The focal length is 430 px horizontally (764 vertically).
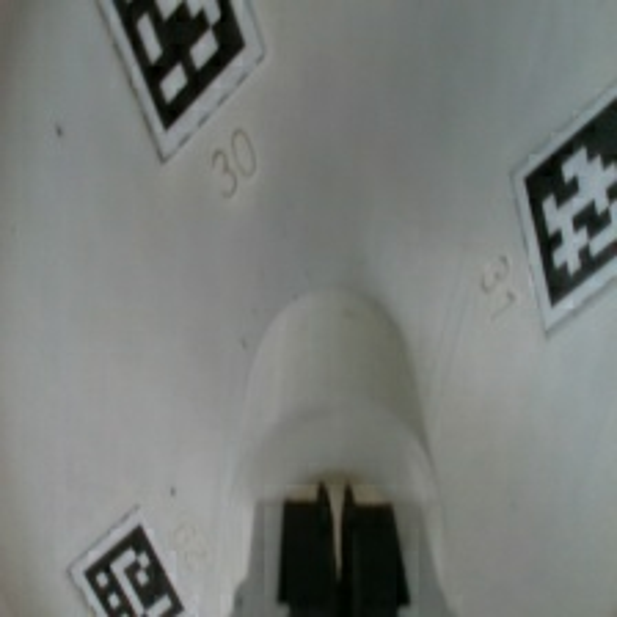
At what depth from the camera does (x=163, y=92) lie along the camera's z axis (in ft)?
0.259

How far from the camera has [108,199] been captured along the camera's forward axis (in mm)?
84

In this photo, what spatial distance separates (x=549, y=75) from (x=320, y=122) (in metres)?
0.040

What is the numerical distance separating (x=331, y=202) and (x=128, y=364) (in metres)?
0.047

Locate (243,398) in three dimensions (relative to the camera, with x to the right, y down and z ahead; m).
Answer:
(-0.015, 0.011, 0.093)

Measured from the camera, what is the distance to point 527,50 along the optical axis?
0.074 m

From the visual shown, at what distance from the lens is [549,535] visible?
0.330 feet

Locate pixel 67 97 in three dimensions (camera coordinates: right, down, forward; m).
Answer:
(-0.045, -0.021, 0.080)

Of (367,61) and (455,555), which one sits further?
(455,555)

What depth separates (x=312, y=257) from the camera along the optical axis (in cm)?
8.5

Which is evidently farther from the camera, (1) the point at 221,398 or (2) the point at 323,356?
(1) the point at 221,398

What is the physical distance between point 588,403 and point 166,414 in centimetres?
9.0

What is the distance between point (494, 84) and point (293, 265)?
4.1cm

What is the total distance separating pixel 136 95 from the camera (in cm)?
7.9

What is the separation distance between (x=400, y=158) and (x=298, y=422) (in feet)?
0.114

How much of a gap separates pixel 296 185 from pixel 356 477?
3.3 centimetres

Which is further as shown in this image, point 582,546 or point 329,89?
point 582,546

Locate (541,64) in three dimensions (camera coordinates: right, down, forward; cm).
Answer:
(3.9, -2.3, 7.5)

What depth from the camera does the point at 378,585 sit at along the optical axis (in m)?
0.060

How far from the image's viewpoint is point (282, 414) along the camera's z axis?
0.212 feet

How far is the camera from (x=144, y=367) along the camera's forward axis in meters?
0.092
